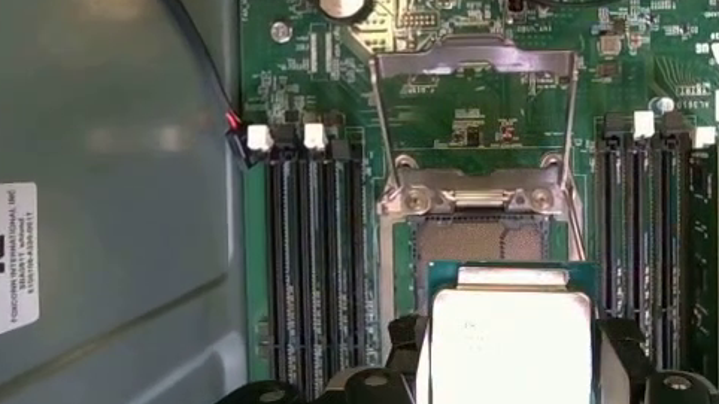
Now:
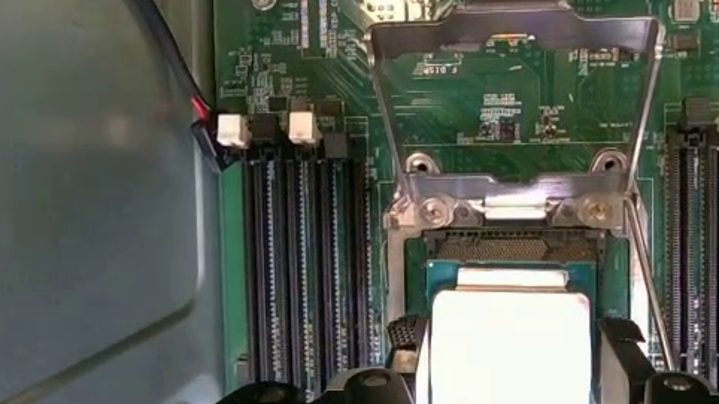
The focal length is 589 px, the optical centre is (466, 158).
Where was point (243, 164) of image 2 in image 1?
[266, 164]
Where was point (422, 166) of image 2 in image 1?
[406, 165]
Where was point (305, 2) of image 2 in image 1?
[314, 36]
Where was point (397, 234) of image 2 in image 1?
[387, 219]
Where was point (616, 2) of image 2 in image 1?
[557, 38]
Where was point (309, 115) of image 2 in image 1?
[320, 126]
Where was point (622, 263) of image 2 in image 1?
[562, 241]
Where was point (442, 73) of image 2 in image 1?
[422, 93]
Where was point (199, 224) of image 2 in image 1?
[229, 211]
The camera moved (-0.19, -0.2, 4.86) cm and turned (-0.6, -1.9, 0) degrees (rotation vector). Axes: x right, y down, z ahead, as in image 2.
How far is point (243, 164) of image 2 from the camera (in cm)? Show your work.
Same point in image 1: (266, 164)
Lens distortion: small
With the camera's turn undone = (266, 164) rotated by (0.6, 1.9, 0) degrees = (288, 158)
Parallax in x = 288 - 243 = 45 px
Pixels from centre = 288 - 466 = -178 px
Depth = (focal length * move right - pixels from centre * move ahead) / parallax = (589 * (-0.19) - (-178) * 4.86) / 45 = (-111.91 - (-865.08)) / 45 = 753.17 / 45 = 16.7 cm
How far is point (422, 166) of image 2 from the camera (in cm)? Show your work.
Same point in image 1: (406, 165)
Lens distortion: small
With the camera's turn undone = (406, 165) rotated by (0.6, 1.9, 0) degrees = (426, 159)
Parallax in y = 159 - 166 = -7 px, too small to triangulate
Depth by eye: about 17.6 cm
